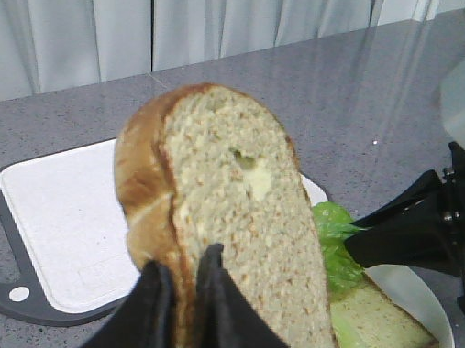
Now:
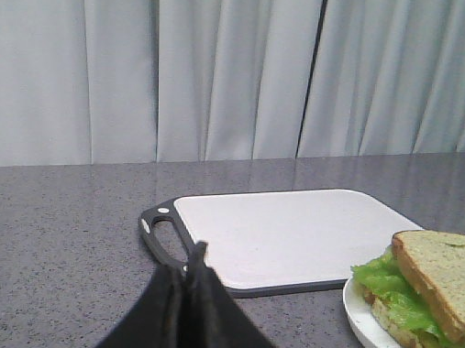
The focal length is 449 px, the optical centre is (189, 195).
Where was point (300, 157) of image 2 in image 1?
[156, 71]
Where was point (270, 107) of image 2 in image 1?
[109, 14]
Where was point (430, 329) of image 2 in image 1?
out of view
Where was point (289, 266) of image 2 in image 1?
hidden
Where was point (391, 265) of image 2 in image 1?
hidden
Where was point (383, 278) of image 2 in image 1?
hidden
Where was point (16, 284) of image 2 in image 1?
out of view
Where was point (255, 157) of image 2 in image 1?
[104, 79]
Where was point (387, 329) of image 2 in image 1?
hidden
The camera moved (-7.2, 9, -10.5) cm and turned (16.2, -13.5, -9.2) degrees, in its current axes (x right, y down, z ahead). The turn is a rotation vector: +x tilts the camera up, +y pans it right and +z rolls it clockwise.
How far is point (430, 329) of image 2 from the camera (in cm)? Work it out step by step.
Match in image 1: out of view, so can't triangulate
Estimated depth ~ 32.9 cm
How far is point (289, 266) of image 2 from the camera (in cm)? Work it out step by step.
Match in image 1: hidden, so can't triangulate
Estimated depth ~ 47.4 cm
